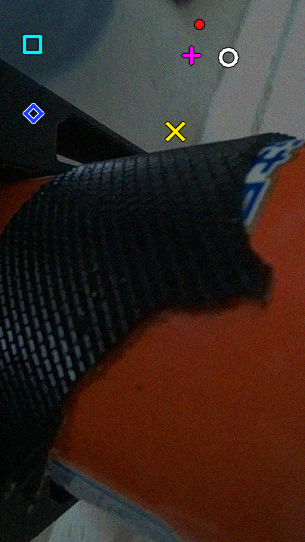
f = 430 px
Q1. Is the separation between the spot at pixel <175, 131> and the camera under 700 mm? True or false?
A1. true

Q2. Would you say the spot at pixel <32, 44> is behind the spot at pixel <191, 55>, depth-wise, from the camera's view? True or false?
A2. false

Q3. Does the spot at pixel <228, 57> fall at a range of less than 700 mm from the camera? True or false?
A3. true

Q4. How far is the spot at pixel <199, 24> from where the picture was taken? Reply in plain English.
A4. It's about 306 mm away.

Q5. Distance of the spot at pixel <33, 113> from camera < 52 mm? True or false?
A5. false

